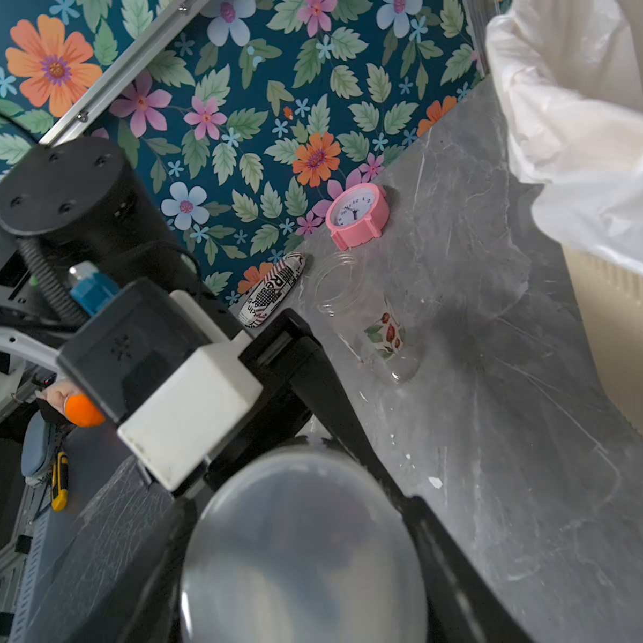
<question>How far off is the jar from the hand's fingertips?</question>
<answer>The Euclidean distance from the gripper fingertips to the jar is 27.5 cm.</answer>
